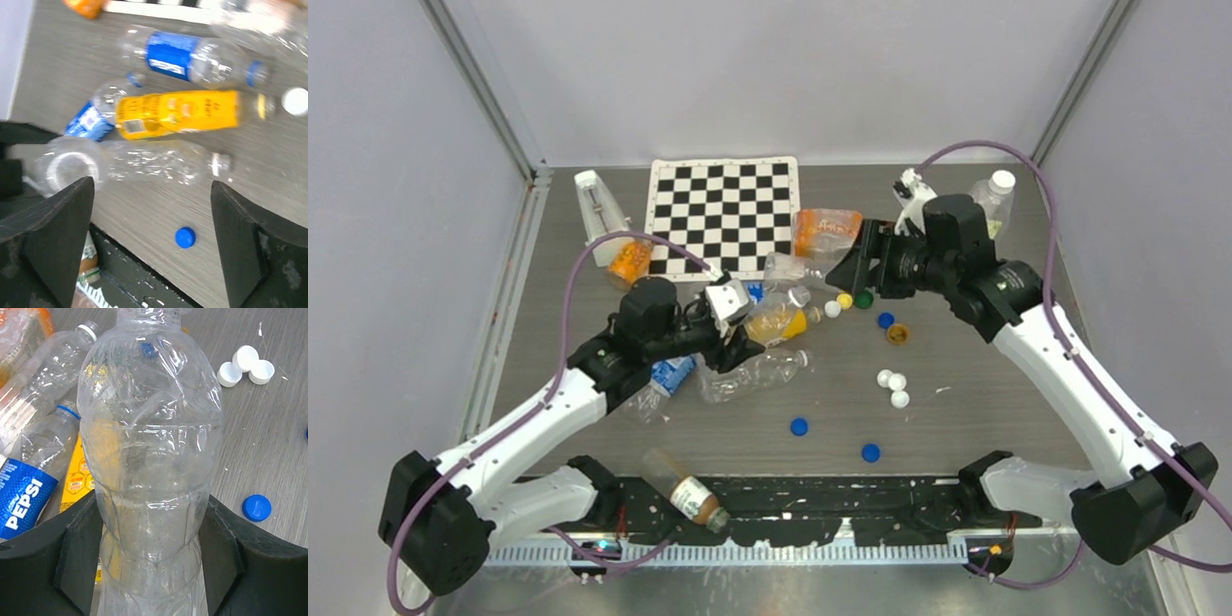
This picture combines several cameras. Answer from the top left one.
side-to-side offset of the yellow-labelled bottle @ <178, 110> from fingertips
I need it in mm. Right: 31 mm
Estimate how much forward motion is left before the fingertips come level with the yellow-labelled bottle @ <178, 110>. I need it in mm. 191 mm
